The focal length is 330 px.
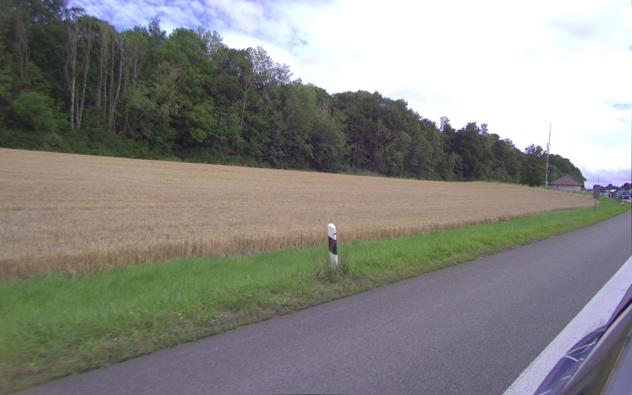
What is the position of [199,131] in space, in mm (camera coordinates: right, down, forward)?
(-19518, -10410, 56893)

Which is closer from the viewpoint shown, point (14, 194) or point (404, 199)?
point (14, 194)

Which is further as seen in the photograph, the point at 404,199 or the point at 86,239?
the point at 404,199

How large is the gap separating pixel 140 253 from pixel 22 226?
416 centimetres

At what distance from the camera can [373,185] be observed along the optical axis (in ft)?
163

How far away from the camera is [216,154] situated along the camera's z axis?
6361 centimetres

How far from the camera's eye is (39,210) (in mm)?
11723

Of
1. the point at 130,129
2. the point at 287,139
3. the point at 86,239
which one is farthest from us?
the point at 287,139

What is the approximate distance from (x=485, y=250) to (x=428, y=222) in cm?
1060

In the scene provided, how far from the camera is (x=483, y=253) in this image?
823 centimetres

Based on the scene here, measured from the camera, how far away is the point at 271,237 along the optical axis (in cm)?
1147

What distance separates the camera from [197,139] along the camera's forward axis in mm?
57405

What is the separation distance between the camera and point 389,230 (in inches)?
616

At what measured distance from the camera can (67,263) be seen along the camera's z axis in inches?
302

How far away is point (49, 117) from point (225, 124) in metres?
27.2

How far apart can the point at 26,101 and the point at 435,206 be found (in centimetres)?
5055

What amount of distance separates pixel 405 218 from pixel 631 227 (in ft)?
34.3

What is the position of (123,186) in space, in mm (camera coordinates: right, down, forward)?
(-11455, -437, 19893)

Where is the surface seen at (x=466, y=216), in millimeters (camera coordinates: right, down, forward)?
(11024, 1565, 23315)

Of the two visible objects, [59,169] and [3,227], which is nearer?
[3,227]

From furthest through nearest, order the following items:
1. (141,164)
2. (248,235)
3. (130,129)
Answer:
(130,129) > (141,164) > (248,235)

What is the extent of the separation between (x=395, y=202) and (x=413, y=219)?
29.2 ft

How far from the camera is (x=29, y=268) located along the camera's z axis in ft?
23.6
